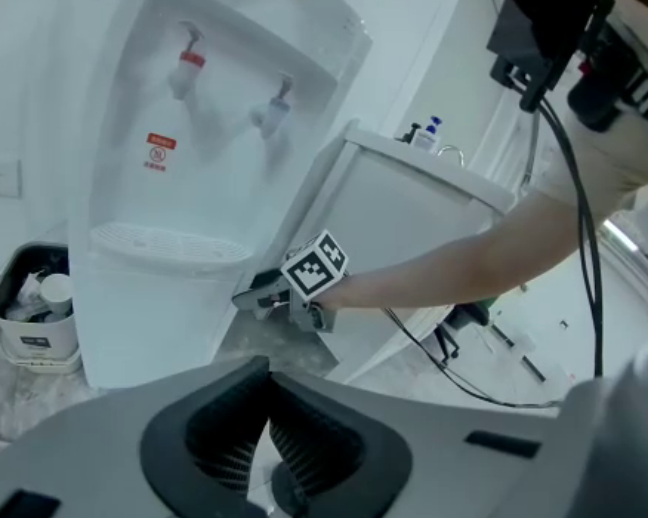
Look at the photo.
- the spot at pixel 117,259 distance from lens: 205 mm
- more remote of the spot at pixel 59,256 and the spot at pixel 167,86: the spot at pixel 59,256
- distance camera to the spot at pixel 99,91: 118 mm
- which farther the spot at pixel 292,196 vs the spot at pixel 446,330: the spot at pixel 446,330
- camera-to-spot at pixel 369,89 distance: 649 mm
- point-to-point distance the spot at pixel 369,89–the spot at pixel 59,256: 1028 mm
